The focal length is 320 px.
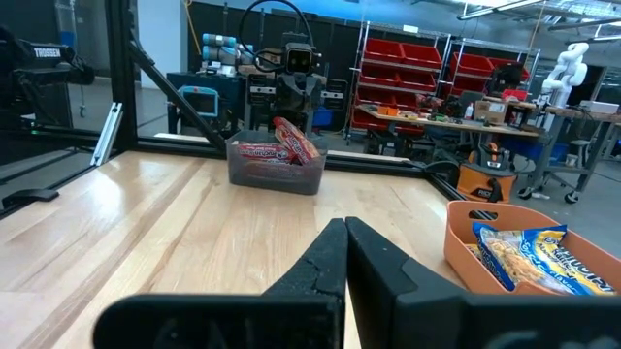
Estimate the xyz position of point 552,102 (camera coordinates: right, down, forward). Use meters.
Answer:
(2.302, -0.706, 2.958)

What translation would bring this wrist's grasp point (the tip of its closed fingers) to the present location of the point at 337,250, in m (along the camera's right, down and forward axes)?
(-0.004, 0.000, -0.031)

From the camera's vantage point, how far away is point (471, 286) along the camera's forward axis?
14.56 inches

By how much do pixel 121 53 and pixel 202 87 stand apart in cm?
190.4

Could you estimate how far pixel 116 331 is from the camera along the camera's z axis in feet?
0.117

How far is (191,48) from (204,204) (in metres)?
4.311

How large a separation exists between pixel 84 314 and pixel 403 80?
419.4 cm

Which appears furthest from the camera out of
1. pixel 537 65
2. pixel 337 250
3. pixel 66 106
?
pixel 537 65

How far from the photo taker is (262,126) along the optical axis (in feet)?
2.180

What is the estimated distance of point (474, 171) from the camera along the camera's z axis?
2594mm

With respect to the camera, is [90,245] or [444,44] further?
[444,44]

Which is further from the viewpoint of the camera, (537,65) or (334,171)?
(537,65)

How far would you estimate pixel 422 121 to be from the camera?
9.776 ft

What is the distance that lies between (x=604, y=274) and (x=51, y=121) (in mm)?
1032

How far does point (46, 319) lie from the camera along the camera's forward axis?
269 mm

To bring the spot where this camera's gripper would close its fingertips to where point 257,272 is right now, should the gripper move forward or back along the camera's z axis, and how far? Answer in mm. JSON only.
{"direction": "forward", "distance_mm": 255}

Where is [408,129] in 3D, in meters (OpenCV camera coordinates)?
(1.004, -0.482, 3.228)

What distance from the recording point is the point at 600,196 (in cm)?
353.9

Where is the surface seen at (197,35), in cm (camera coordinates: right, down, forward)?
(-152.2, -187.4, 413.7)

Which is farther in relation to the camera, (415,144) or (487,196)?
(415,144)

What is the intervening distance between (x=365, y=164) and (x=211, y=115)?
1.891m

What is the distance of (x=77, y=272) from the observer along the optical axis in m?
0.325

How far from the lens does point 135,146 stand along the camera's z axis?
2.327ft

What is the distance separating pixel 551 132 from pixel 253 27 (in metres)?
3.944

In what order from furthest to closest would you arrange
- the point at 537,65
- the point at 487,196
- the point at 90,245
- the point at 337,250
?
the point at 537,65 → the point at 487,196 → the point at 90,245 → the point at 337,250

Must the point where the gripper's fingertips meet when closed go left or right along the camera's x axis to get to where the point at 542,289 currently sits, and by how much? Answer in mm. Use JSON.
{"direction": "right", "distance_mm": 190}

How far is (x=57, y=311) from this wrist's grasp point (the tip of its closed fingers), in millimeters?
310
